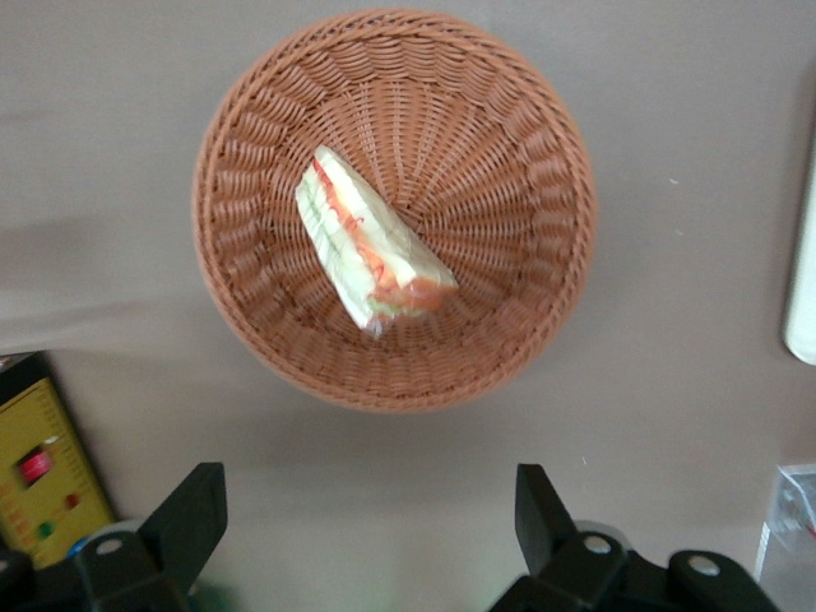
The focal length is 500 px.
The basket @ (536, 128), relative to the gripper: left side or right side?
right
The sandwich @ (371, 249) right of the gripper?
no
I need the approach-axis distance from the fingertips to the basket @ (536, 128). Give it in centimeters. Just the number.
21.2
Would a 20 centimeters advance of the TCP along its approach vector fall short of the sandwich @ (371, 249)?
no
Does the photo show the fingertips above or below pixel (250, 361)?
below
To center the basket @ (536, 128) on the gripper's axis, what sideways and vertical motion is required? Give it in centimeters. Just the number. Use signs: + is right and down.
(10.1, -15.0)
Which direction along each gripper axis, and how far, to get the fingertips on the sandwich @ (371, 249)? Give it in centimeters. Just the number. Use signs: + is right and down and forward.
(-1.2, -6.6, 16.2)
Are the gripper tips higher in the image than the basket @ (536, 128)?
no
